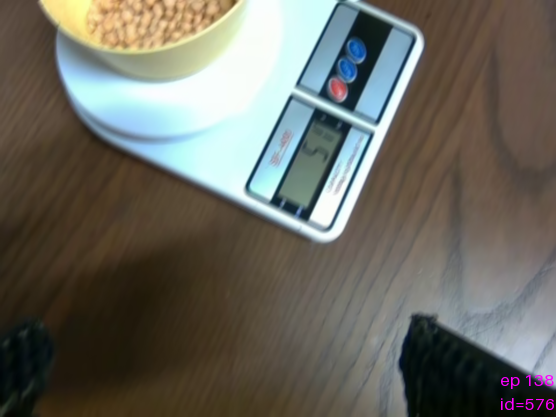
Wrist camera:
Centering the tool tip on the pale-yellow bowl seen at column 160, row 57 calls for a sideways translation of 33 millimeters left.
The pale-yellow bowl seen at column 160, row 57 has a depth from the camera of 182 millimeters.
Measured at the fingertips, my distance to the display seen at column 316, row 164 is 149 millimeters.
